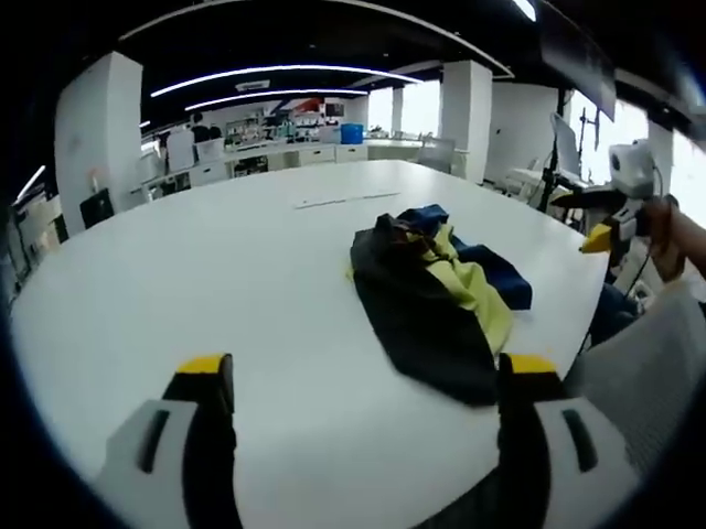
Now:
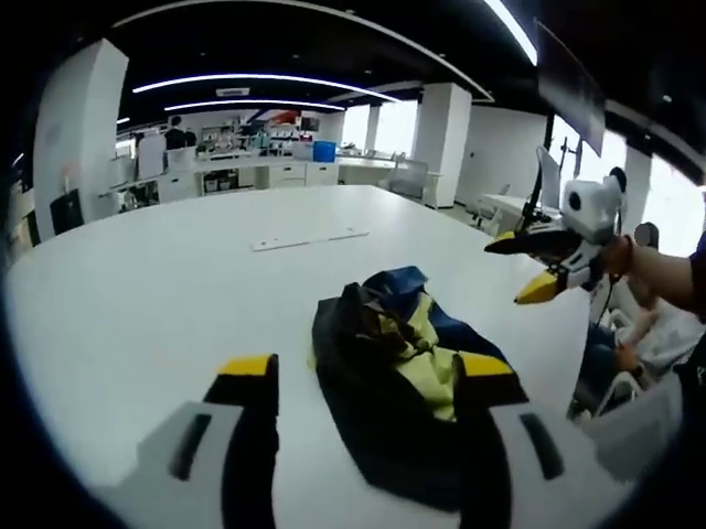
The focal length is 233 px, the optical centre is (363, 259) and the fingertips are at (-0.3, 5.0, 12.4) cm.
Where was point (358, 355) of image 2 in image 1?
[390, 261]
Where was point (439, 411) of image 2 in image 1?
[463, 304]
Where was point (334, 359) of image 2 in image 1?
[371, 267]
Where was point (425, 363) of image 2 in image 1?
[447, 269]
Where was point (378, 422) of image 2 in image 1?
[409, 314]
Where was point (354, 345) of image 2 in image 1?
[387, 254]
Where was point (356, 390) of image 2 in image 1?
[389, 288]
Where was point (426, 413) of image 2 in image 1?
[452, 304]
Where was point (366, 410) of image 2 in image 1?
[398, 304]
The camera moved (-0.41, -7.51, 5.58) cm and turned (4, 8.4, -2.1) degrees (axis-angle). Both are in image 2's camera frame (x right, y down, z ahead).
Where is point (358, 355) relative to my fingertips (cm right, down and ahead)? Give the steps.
Same point in image 1: (390, 261)
Lens distortion: too large to triangulate
Depth ≈ 21.7 cm
Right of the camera ≈ -0.5 cm
Down from the camera ≈ 9.6 cm
From the fingertips = (right, down, depth) - fingertips = (-0.5, 9.6, 21.7) - (-0.3, 5.0, 12.4) = (-0.2, 4.6, 9.3) cm
Is that point where the fingertips would close? no
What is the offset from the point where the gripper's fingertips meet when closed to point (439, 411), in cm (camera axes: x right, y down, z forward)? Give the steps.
Same point in image 1: (463, 304)
Lens distortion: too large to triangulate
Depth ≈ 17.9 cm
Right of the camera ≈ 7.3 cm
Down from the camera ≈ 14.6 cm
From the fingertips = (right, down, depth) - fingertips = (7.3, 14.6, 17.9) - (-0.3, 5.0, 12.4) = (7.6, 9.6, 5.5) cm
Is that point where the fingertips would close? no
